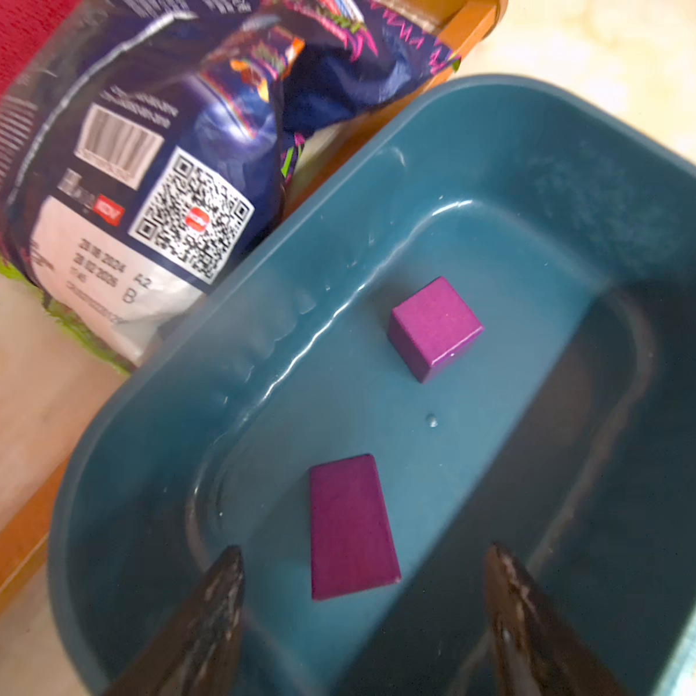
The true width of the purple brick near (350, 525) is 2.9 centimetres.
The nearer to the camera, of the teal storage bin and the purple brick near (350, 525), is the purple brick.
